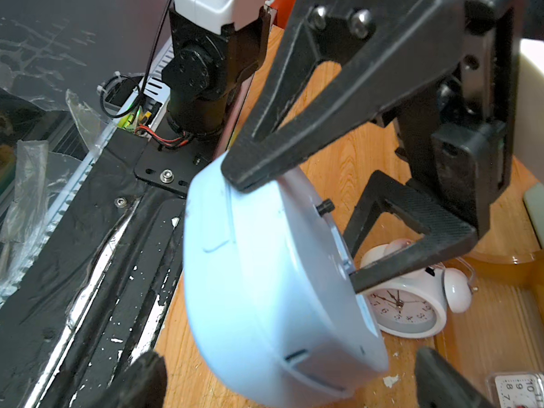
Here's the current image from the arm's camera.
Compared with the fingertips, the clock seen at (532, 399) sits off to the side by 22.3 cm to the right.
In this camera frame, the fingers aim at the clock seen at (532, 399) once they move down.
The gripper's remaining advance to be level with the clock seen at (532, 399) is 11.1 cm.
